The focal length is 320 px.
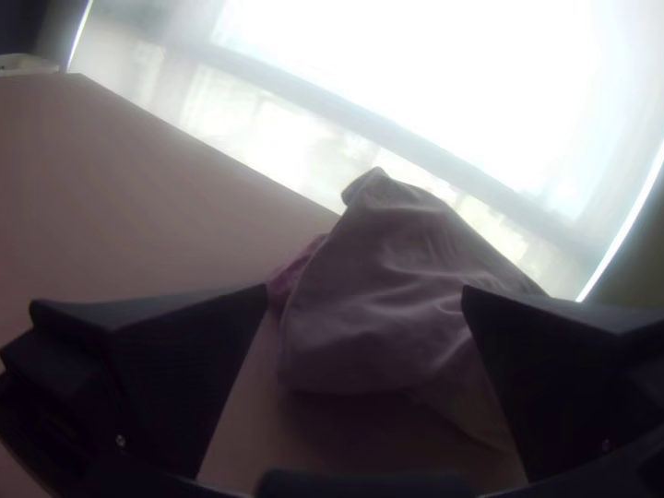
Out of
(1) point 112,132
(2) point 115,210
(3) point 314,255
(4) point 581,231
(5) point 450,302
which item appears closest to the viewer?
(5) point 450,302

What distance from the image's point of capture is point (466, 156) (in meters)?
0.612

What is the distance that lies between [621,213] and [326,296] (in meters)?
0.792

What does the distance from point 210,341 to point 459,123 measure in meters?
0.658

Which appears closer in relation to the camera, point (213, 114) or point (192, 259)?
point (192, 259)

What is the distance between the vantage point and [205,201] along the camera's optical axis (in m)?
0.404

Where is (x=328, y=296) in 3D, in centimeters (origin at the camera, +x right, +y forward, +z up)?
(-0.3, 23.1, -3.5)

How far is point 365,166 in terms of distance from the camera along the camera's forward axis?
67.2 centimetres

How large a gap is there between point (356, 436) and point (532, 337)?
19.5 centimetres

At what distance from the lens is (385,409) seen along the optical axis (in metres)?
0.244

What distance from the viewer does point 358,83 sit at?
60.8cm

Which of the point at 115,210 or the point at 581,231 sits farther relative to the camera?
the point at 581,231

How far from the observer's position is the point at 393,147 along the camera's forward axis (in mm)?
643

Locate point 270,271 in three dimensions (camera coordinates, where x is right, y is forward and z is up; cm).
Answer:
(-6.8, 34.7, -2.6)

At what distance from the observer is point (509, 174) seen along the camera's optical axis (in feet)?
1.968

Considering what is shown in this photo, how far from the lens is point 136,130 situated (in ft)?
1.577

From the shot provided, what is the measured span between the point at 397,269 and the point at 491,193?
0.509m

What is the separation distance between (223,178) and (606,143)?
2.692 feet

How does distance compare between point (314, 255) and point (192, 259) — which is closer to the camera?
point (314, 255)

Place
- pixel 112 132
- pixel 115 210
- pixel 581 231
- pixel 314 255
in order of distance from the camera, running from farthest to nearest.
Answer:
pixel 581 231 > pixel 112 132 > pixel 115 210 > pixel 314 255

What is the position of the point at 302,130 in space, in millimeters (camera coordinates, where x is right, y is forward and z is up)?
(-71, 673, 263)

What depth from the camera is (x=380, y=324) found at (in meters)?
0.198

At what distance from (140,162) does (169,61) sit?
0.497 m
